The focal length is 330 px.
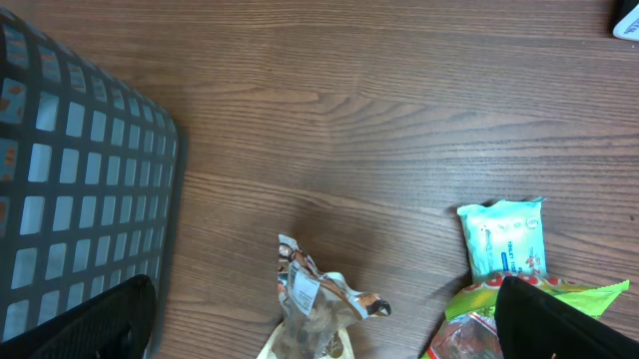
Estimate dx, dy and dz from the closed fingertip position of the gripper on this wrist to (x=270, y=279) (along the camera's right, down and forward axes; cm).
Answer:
(-6.2, 8.9, 30.6)

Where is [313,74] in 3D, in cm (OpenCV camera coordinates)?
(-1.0, -13.3, 40.6)

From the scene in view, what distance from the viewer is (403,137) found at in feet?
1.251

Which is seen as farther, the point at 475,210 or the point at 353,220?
the point at 353,220

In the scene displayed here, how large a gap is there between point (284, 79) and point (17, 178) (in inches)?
11.21

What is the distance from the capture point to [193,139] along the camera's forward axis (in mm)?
430

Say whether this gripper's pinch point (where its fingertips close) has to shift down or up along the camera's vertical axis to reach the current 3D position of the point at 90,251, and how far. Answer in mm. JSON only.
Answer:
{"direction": "down", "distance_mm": 26}

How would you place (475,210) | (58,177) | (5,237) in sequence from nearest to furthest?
(5,237)
(58,177)
(475,210)

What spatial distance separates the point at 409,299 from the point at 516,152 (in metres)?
0.205

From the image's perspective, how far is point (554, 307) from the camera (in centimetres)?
7.2

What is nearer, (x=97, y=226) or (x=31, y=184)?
(x=31, y=184)

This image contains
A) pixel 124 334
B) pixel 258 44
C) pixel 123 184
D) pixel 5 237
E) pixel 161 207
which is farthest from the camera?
pixel 258 44

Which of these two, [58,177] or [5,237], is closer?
[5,237]

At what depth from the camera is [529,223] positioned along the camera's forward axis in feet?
1.054

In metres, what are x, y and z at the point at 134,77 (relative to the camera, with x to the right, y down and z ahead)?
(-0.262, -0.145, 0.451)

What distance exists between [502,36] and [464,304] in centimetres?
29.9

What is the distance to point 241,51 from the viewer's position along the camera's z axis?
1.394ft

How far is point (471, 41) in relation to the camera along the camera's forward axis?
37.4cm

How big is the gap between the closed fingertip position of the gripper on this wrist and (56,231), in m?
0.239

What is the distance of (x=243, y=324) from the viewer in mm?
405

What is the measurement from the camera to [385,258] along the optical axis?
37.8 cm

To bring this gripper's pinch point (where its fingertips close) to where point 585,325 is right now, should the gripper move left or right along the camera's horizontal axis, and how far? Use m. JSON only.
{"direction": "right", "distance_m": 0.055}

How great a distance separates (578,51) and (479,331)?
1.053 feet

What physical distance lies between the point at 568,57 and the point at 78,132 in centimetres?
48.1

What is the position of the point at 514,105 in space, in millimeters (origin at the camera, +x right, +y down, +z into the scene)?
(218, -85, 362)

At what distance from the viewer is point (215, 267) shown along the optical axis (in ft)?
1.362

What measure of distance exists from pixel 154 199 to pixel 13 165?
15.4 cm
